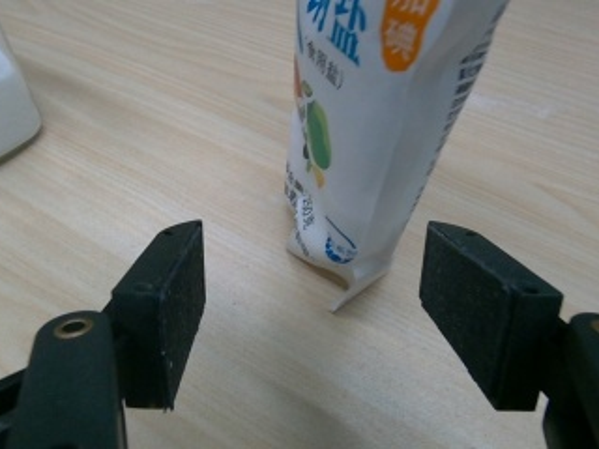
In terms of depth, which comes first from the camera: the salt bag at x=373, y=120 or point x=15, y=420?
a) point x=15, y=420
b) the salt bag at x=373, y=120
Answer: a) point x=15, y=420
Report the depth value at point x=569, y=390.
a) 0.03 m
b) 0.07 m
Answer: b) 0.07 m
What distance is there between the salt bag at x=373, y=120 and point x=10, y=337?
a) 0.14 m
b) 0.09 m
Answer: a) 0.14 m
